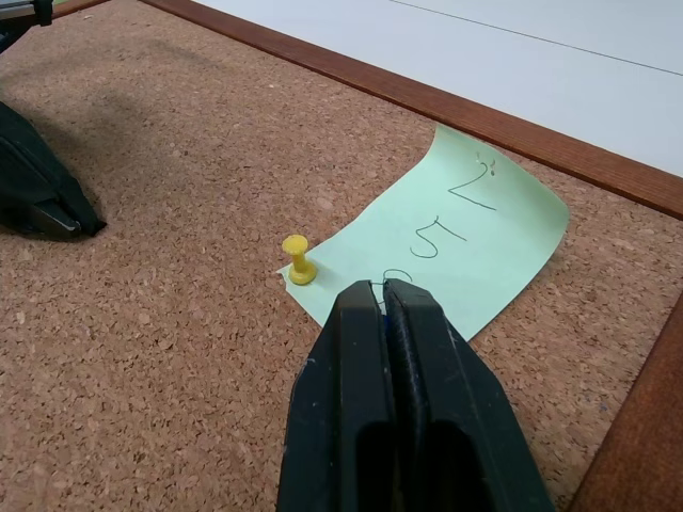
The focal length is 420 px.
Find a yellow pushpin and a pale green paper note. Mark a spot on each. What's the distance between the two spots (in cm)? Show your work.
Yellow pushpin: at (300, 260), depth ≈ 11.2 cm
Pale green paper note: at (470, 240), depth ≈ 12.2 cm
Gap across the image ≈ 4.9 cm
Depth gap = 12.2 - 11.2 = 1.0 cm
Straight-line distance = √(gap across the image² + depth gap²) = √(4.9² + 1.0²) = 5.0 cm
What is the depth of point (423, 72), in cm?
21.5
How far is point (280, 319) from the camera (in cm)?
11.0
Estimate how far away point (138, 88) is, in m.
0.199
